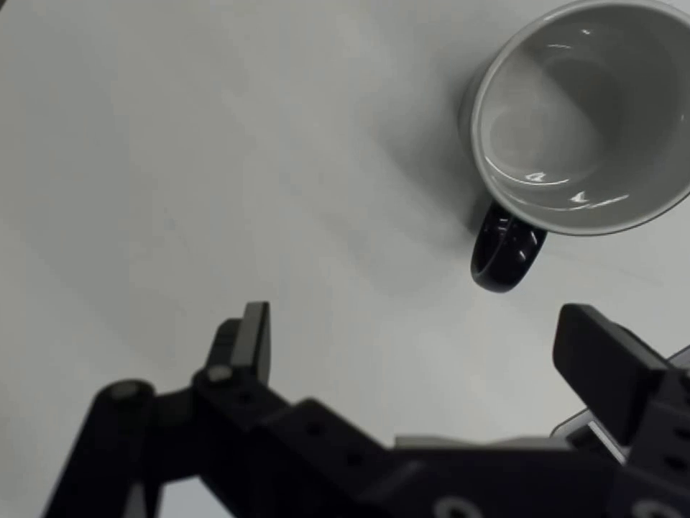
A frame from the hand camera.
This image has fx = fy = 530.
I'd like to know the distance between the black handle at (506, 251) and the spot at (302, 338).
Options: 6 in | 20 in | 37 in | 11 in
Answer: 6 in
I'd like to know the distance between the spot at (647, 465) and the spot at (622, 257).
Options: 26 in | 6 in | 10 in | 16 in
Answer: 10 in
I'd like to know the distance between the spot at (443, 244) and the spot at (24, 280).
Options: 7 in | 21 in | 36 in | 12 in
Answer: 12 in
